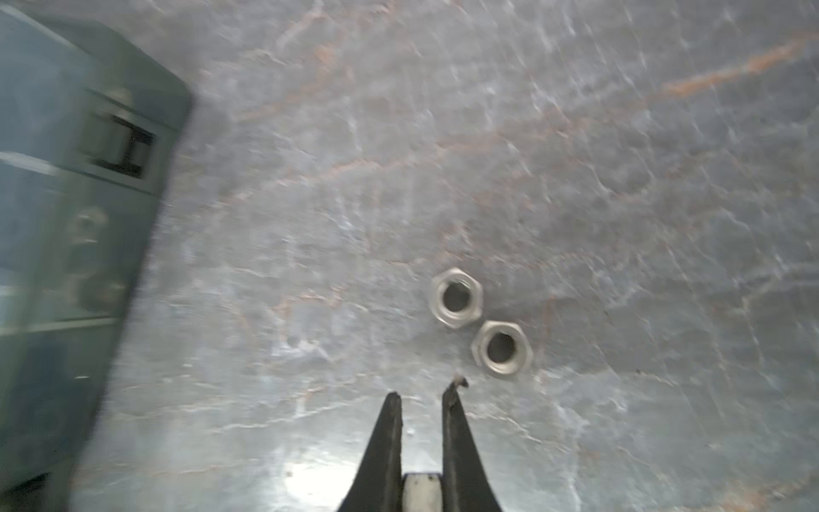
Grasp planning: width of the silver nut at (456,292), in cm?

2.8 cm wide.

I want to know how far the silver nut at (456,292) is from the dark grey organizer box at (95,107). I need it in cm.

Around 21.6 cm.

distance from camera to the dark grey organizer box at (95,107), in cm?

About 15.6 cm from the camera.

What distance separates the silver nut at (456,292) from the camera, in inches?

It's roughly 5.9 in from the lens.

